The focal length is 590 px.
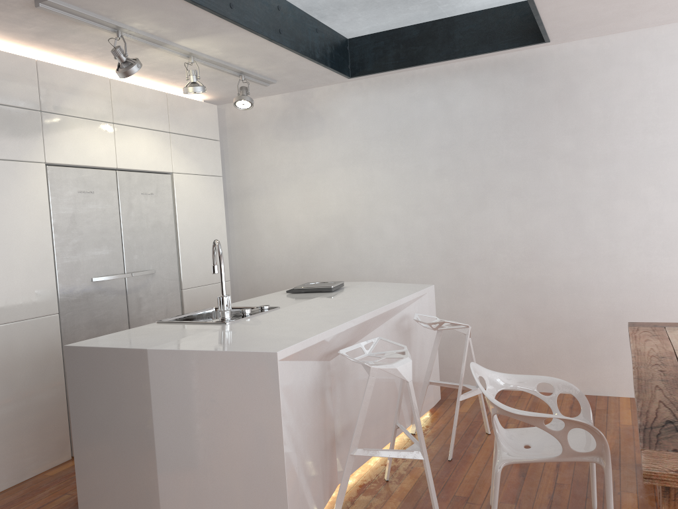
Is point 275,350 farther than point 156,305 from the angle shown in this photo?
No

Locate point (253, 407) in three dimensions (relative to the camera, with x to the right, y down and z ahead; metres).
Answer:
(-0.33, 0.59, 2.25)

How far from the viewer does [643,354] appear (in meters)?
2.37

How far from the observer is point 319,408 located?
2.68m

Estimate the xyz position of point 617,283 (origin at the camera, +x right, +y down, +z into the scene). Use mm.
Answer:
(1939, 201, 4090)

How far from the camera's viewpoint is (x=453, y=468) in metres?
3.13

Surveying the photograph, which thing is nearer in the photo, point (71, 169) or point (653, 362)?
point (653, 362)

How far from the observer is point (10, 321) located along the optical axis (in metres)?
3.30

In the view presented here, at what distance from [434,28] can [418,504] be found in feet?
10.8

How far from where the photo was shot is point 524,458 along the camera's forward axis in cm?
229

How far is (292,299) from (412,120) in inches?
75.4

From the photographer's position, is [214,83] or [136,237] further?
[214,83]

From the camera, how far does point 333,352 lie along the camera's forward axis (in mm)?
2841

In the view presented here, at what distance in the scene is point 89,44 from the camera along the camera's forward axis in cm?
351

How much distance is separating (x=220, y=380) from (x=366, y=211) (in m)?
2.81

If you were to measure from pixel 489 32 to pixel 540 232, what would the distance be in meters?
1.48

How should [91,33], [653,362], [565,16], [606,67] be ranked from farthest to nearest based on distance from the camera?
[606,67] → [565,16] → [91,33] → [653,362]

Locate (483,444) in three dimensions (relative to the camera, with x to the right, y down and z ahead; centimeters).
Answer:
(84, 111, 344)

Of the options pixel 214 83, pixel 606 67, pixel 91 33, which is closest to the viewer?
pixel 91 33

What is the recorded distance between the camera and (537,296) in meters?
4.33

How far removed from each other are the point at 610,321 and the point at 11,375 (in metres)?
3.84

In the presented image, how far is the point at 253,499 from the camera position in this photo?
227 cm

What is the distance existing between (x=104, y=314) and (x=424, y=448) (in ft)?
7.80
